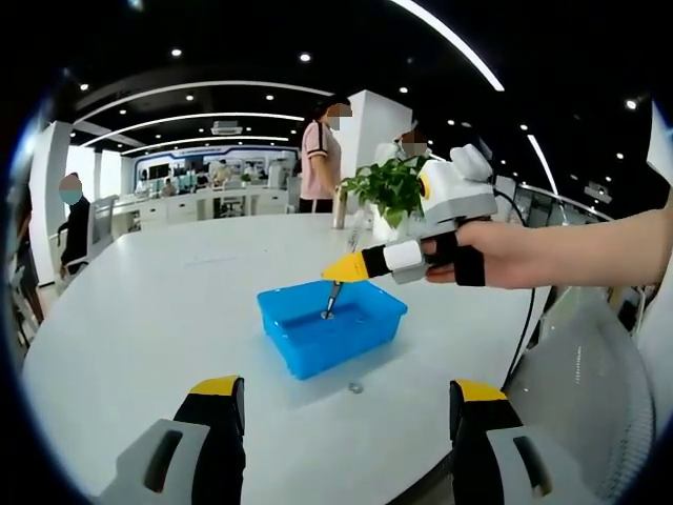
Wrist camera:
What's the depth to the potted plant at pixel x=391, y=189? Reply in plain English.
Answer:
In this image, the depth of the potted plant at pixel x=391, y=189 is roughly 68.5 centimetres.
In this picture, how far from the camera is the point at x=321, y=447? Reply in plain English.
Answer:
The distance between the lens and the point at x=321, y=447 is 15.0 centimetres.
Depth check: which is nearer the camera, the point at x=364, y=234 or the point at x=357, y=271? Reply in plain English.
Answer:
Between the point at x=364, y=234 and the point at x=357, y=271, the one closer to the camera is the point at x=357, y=271.
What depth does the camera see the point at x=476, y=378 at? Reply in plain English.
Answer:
The point at x=476, y=378 sits 23.7 centimetres from the camera.
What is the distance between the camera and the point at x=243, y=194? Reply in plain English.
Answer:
In camera coordinates, the point at x=243, y=194 has a depth of 244.1 centimetres.
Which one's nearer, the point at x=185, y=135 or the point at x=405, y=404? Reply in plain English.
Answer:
Looking at the point at x=185, y=135 and the point at x=405, y=404, the camera sits closer to the point at x=405, y=404.
